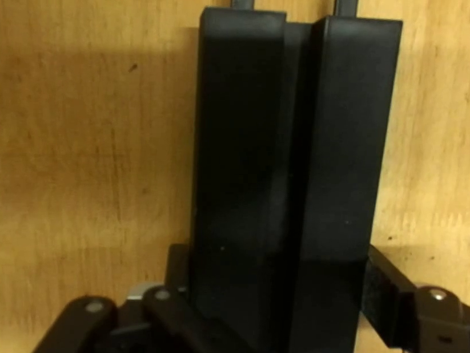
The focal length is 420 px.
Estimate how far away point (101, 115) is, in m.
0.160
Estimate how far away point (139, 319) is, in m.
0.117
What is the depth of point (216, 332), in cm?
9.6
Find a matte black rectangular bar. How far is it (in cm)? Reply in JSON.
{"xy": [354, 43], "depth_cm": 13.2}
